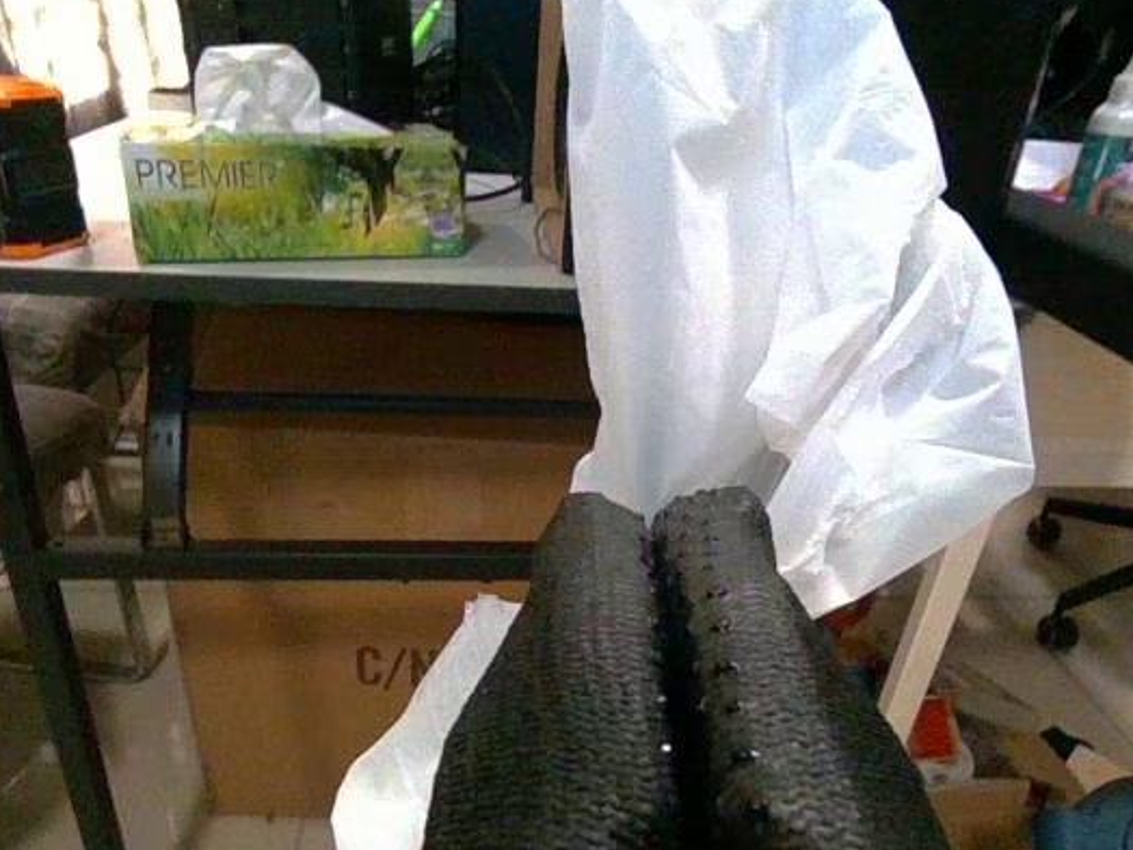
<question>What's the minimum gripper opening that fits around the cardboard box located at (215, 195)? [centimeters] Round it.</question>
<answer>7 centimeters.</answer>
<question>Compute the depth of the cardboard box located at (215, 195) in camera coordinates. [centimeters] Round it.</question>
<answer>47 centimeters.</answer>
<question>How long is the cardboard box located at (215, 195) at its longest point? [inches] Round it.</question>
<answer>7 inches.</answer>
